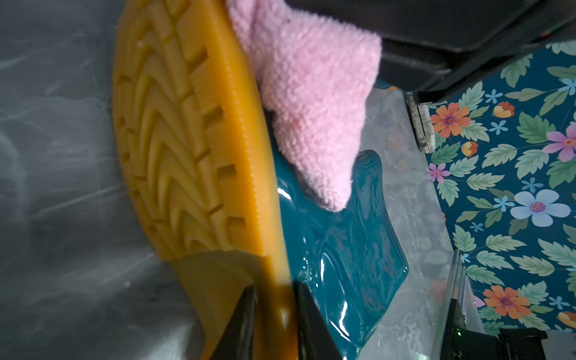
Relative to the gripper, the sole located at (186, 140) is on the left.
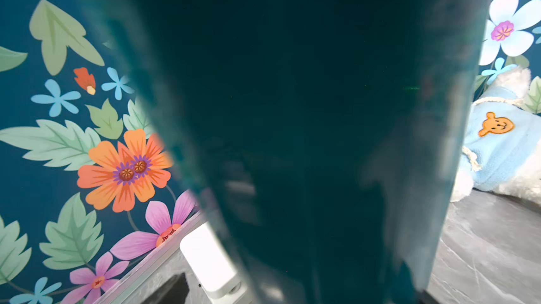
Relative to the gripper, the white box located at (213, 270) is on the left.
